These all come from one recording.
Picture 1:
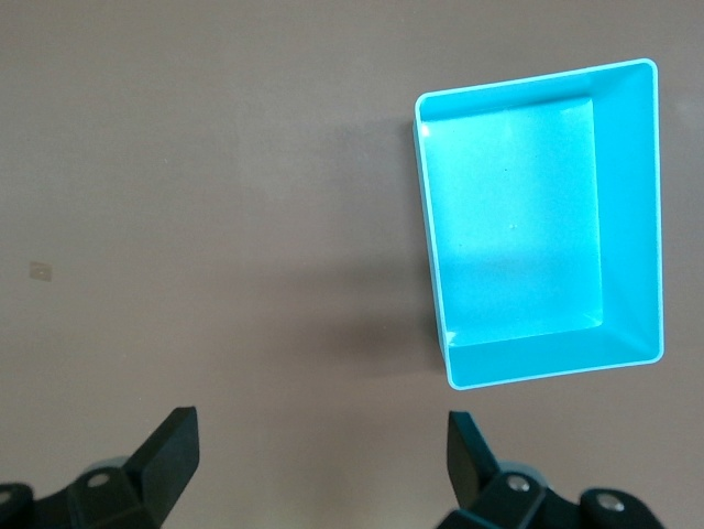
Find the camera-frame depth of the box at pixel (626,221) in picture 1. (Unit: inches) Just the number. 19.2
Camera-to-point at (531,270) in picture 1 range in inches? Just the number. 21.8
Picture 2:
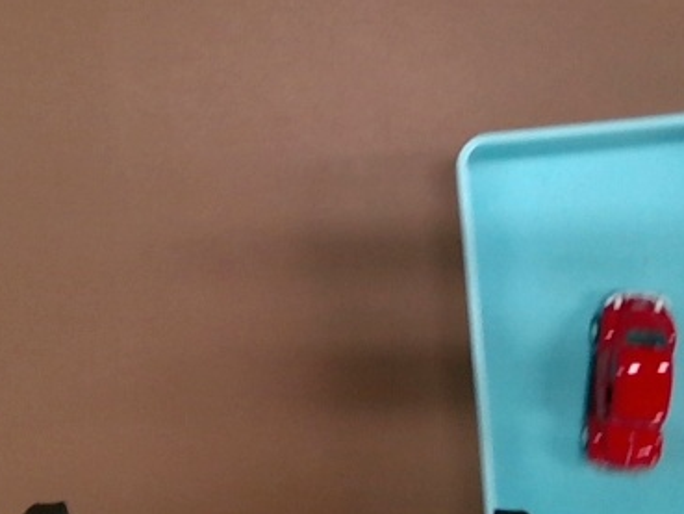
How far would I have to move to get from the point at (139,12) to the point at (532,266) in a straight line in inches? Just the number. 11.6
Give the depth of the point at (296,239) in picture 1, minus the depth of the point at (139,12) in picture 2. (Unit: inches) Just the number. 3.9
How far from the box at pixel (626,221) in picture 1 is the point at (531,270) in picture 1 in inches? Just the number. 4.8
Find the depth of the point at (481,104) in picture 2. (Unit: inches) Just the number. 17.5
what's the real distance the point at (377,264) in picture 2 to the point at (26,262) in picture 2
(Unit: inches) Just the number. 9.3
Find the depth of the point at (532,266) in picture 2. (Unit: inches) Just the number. 17.8
